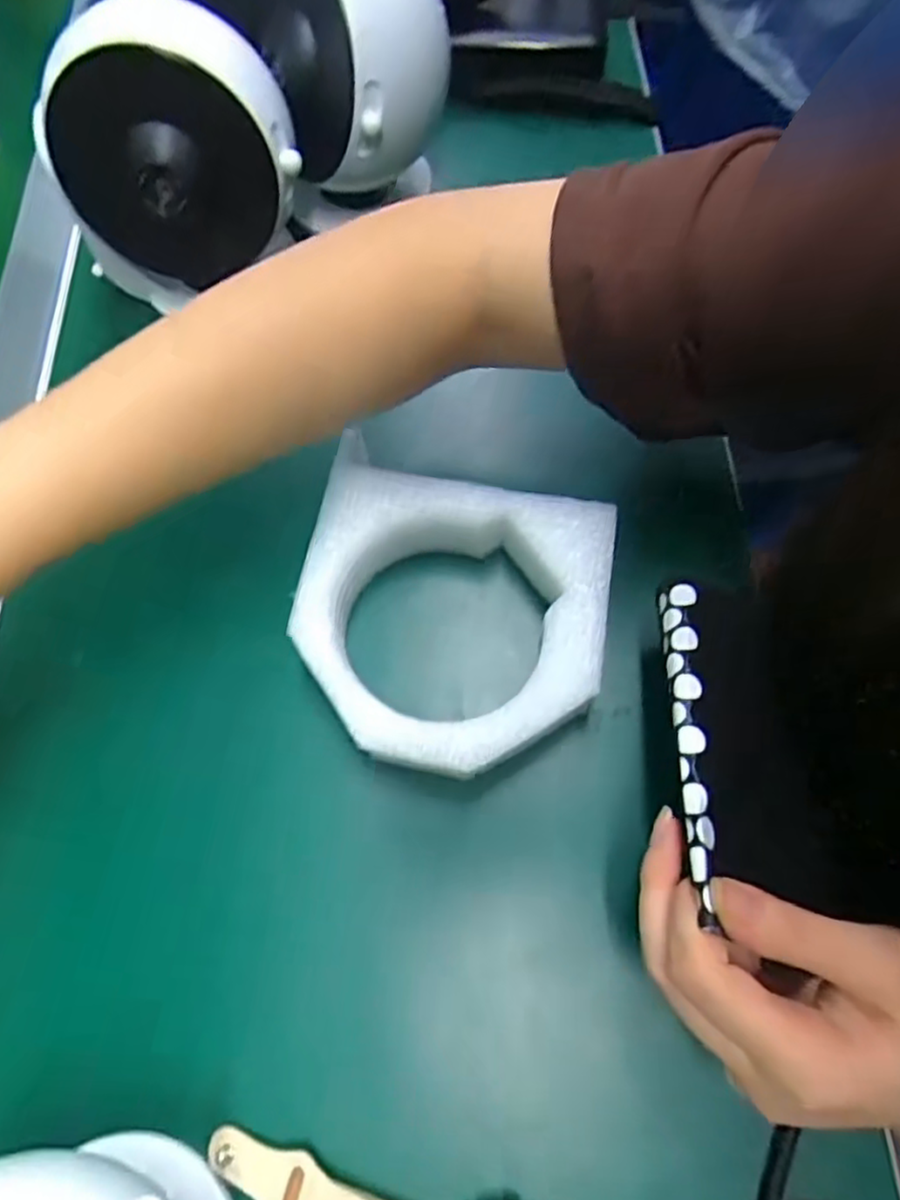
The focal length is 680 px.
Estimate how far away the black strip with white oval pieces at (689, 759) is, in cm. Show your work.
Edges: (676, 583), (700, 926)
Actual size ≈ 11.2 cm
Size in the image = √((700 − 676)² + (926 − 583)²) = 344 px
Depth = focal length × actual size ÷ size in the image = 680 × 11.2 ÷ 344 = 22.1 cm
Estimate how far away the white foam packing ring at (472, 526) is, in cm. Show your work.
Edges: (300, 574), (603, 662)
Actual size ≈ 12.7 cm
Size in the image = √((603 − 300)² + (662 − 574)²) = 316 px
Depth = focal length × actual size ÷ size in the image = 680 × 12.7 ÷ 316 = 27.3 cm
